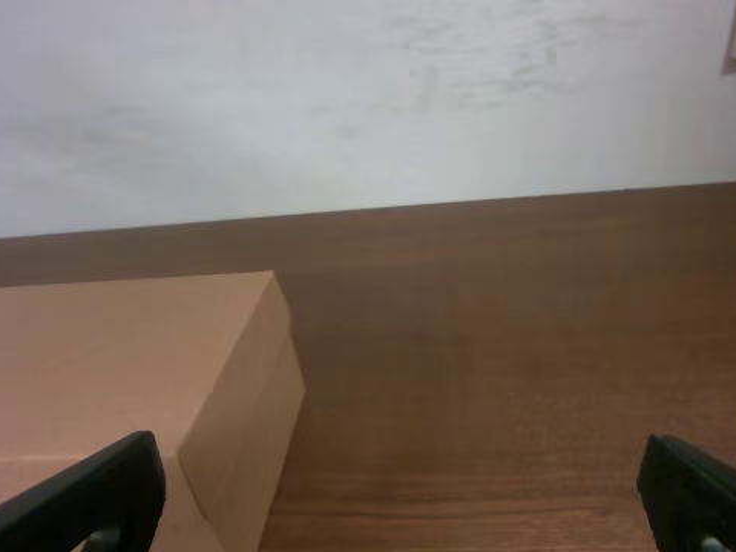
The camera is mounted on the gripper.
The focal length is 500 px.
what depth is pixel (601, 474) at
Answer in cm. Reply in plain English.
Maybe 26.2 centimeters.
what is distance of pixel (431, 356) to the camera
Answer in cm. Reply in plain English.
About 36.3 centimeters from the camera.
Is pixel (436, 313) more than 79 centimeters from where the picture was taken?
no
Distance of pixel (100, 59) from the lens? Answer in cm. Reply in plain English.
56.2 centimeters, roughly.
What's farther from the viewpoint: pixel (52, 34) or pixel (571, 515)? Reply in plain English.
Pixel (52, 34) is farther.
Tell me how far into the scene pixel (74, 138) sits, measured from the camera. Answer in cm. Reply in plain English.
61.4 centimeters from the camera.
